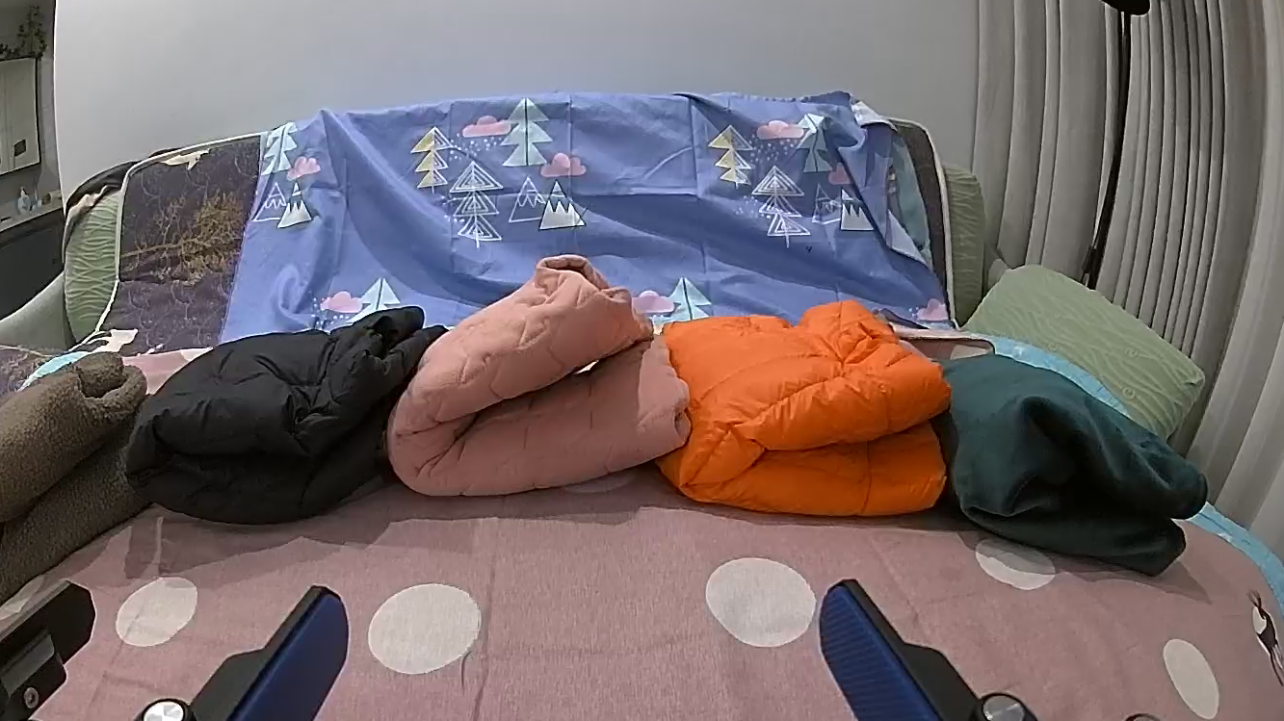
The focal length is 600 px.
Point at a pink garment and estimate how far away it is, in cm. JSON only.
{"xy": [502, 411], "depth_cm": 41.4}
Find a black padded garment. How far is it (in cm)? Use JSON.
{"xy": [267, 428], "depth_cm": 34.6}
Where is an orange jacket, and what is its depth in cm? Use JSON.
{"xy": [813, 416], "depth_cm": 37.0}
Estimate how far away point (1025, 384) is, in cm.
32.2
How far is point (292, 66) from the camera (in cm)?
112.1
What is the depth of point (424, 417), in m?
0.383
